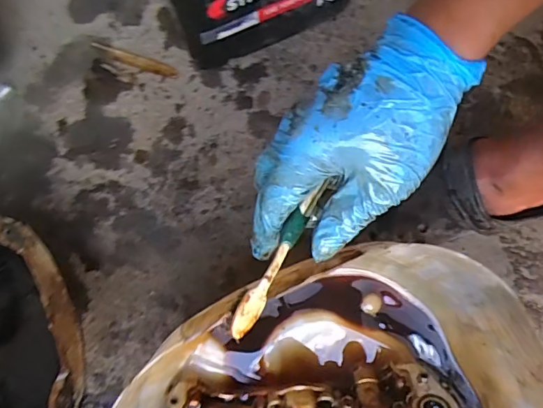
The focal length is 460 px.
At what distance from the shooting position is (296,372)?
441 millimetres

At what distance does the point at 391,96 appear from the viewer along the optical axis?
23.0cm

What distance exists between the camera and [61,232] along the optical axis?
496 millimetres

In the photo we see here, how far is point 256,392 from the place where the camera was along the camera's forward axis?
42.5 centimetres

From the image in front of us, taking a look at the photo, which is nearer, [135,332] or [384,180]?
[384,180]

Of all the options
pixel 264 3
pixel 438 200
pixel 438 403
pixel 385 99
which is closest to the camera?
pixel 385 99

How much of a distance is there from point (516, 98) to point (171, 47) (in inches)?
16.01

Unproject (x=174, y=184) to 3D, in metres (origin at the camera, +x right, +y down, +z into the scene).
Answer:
(-0.108, -0.022, 0.517)

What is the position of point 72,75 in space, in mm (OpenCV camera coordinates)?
(-234, -152, 544)

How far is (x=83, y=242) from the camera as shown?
49.7cm

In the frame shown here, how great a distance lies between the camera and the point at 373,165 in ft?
0.777

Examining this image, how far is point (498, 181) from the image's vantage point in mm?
413

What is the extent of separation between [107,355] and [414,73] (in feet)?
1.347

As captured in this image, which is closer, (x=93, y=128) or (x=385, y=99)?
(x=385, y=99)

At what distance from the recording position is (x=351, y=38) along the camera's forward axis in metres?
0.551

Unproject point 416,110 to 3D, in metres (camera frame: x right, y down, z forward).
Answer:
(0.072, -0.047, 0.229)

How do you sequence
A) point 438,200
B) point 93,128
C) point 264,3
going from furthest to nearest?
point 93,128, point 264,3, point 438,200

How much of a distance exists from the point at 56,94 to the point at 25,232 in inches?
8.01

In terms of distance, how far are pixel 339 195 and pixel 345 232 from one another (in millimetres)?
21

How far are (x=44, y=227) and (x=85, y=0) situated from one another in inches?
11.47

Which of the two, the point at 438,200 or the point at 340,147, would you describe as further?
the point at 438,200

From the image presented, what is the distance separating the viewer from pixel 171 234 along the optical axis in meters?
0.504

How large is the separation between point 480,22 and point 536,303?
1.193 ft
